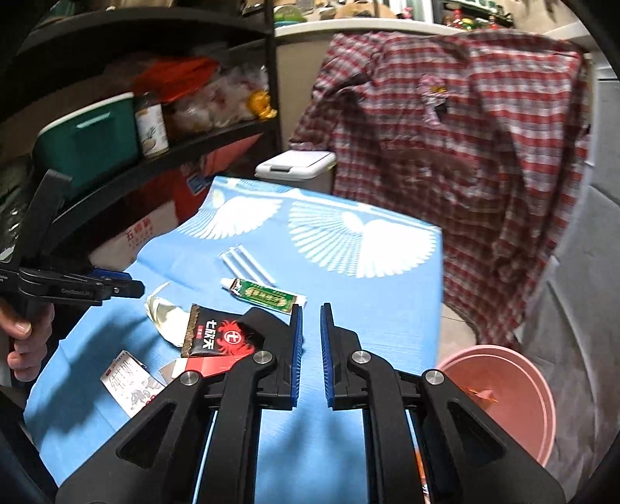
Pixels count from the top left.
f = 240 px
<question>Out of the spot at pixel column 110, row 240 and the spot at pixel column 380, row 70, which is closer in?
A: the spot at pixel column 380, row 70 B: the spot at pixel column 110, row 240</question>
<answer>B</answer>
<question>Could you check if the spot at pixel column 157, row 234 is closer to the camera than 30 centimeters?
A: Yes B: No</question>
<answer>B</answer>
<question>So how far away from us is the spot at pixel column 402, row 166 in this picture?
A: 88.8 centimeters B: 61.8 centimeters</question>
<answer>B</answer>
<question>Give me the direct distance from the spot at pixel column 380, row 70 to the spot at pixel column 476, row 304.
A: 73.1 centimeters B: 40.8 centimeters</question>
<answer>A</answer>
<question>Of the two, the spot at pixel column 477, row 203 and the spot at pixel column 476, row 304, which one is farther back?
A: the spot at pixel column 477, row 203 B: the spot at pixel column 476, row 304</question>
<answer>B</answer>
